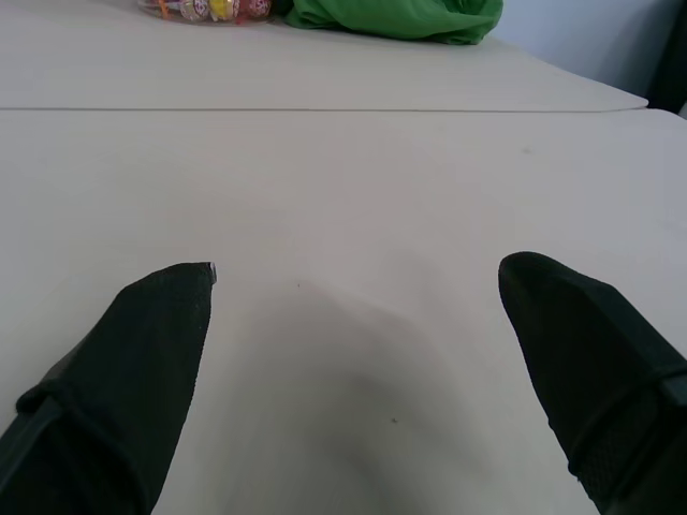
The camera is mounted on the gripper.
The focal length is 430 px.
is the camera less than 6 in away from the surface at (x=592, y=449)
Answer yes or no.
Yes
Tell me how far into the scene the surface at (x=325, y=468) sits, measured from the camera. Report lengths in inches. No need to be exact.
4 in
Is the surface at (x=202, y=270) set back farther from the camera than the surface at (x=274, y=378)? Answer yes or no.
No
